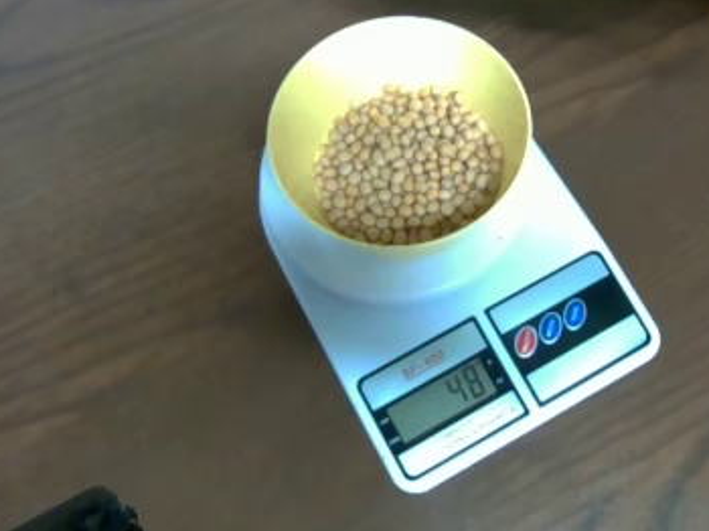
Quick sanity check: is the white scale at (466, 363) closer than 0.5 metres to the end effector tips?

Yes.

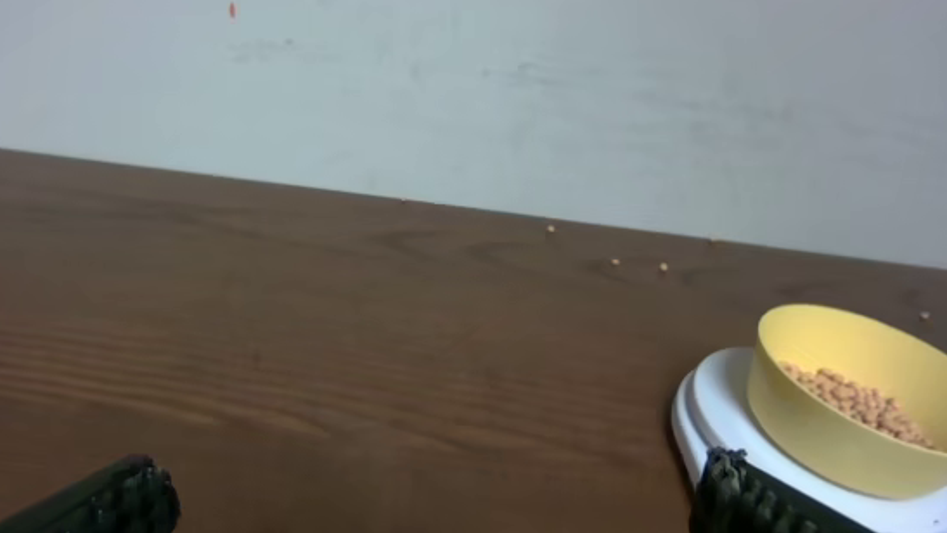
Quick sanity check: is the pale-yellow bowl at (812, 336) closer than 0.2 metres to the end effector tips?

No.

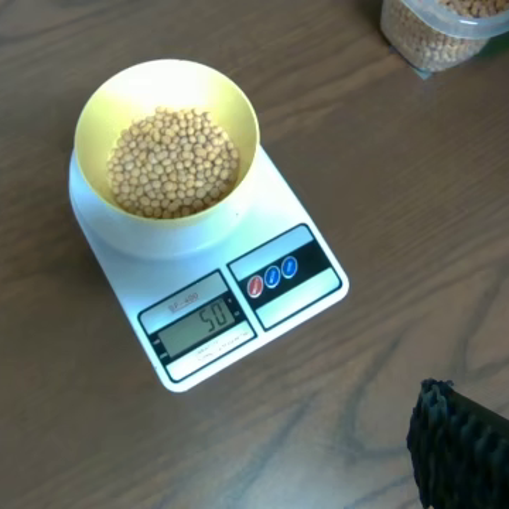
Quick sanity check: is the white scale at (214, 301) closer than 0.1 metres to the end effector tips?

No.

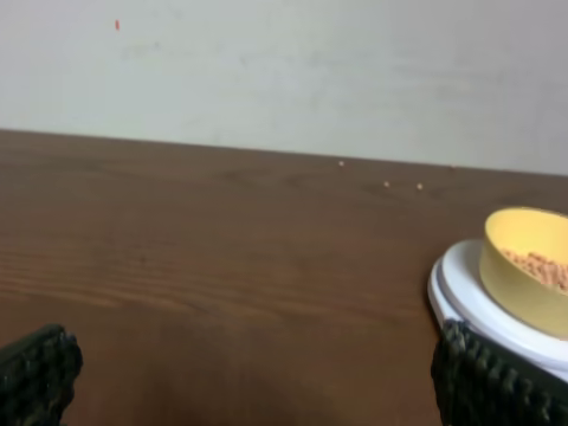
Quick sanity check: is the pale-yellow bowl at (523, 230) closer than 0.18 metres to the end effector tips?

No.

